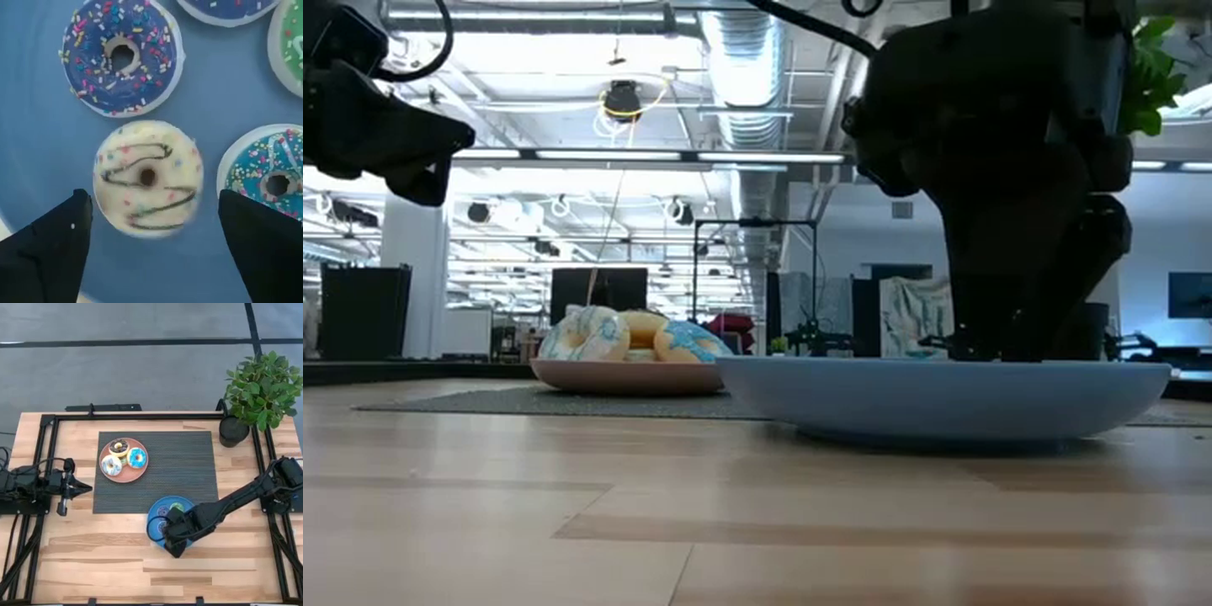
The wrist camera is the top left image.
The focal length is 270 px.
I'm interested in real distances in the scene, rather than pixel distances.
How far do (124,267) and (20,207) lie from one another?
0.176ft

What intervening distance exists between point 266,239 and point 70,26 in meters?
0.099

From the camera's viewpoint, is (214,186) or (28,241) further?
(214,186)

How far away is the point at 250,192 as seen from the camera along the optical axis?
0.367 feet

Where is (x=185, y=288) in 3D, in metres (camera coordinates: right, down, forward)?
(0.016, 0.063, 0.127)

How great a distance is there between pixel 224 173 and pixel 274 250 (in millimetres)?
43

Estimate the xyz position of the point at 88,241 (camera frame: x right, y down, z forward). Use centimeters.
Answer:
(-2.2, 3.2, 9.4)

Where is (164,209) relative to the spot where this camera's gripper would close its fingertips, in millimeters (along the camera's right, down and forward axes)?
(4, 5, 6)

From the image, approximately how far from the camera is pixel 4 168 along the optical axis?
11.0 cm

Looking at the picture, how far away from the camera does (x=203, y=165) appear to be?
12.5cm

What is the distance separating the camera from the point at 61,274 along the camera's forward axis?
0.224 ft

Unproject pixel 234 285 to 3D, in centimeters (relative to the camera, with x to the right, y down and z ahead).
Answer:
(3.8, 6.1, 12.7)

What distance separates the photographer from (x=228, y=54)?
0.382 feet

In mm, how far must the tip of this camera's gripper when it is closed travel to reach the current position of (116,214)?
20

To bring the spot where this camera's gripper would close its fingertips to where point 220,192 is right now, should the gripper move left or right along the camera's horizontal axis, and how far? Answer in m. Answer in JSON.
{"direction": "right", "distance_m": 0.025}

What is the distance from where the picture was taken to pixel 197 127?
123 mm

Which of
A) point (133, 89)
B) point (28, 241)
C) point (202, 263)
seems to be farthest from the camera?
point (202, 263)

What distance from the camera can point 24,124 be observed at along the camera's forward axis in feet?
0.386

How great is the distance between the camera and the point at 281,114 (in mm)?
120

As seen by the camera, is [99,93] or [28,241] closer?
[28,241]

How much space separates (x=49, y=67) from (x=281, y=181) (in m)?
0.110

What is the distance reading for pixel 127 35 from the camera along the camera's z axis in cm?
10.4

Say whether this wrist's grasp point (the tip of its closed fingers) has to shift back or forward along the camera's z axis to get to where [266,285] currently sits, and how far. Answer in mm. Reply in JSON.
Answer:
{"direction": "back", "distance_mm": 31}

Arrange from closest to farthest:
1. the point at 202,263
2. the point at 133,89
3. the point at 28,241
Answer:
the point at 28,241 → the point at 133,89 → the point at 202,263

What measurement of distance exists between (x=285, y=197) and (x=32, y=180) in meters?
0.106

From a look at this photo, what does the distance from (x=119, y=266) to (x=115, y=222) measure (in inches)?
0.92
